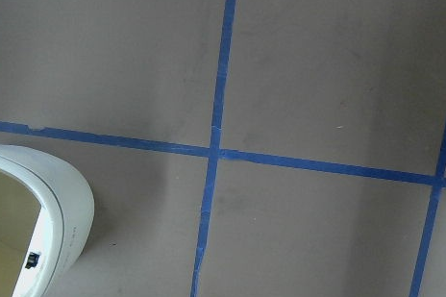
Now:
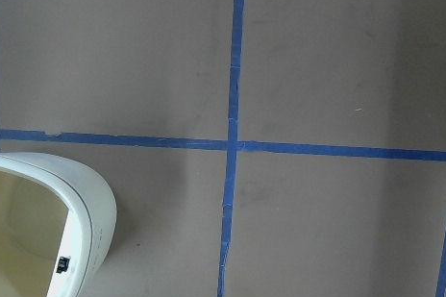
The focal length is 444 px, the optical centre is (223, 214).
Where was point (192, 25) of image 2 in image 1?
[182, 31]
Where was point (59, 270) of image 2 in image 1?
[28, 265]
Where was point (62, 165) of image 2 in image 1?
[41, 161]
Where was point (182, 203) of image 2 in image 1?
[160, 206]
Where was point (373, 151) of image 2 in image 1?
[352, 168]
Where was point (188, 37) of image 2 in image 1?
[177, 43]
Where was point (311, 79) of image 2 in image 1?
[296, 93]
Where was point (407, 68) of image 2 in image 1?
[390, 90]
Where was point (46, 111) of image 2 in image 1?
[31, 106]
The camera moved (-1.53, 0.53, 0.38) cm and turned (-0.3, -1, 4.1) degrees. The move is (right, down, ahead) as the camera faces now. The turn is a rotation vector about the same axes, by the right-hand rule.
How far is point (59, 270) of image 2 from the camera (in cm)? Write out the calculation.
Match in image 1: (28, 265)
Lens distortion: small
Corrected for the turn = (28, 265) rotated by (0.3, 1, -4.1) degrees = (41, 276)
Shift in x = 41 - 59 = -18 px
Pixels from centre = 41 - 223 = -182 px
Depth = (focal length * move right - pixels from centre * move ahead) / shift = (444 * (-1.53) - (-182) * 0.38) / (-18) = (-679.32 - (-69.16)) / (-18) = -610.16 / (-18) = 33.9 cm
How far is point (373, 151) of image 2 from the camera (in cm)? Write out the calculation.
Match in image 1: (352, 168)
Lens distortion: small
Corrected for the turn = (352, 168) rotated by (0.3, 1, -4.1) degrees = (357, 156)
Shift in x = 357 - 373 = -16 px
Pixels from centre = 357 - 223 = 134 px
Depth = (focal length * move right - pixels from centre * move ahead) / shift = (444 * (-1.53) - 134 * 0.38) / (-16) = (-679.32 - 50.92) / (-16) = -730.24 / (-16) = 45.6 cm
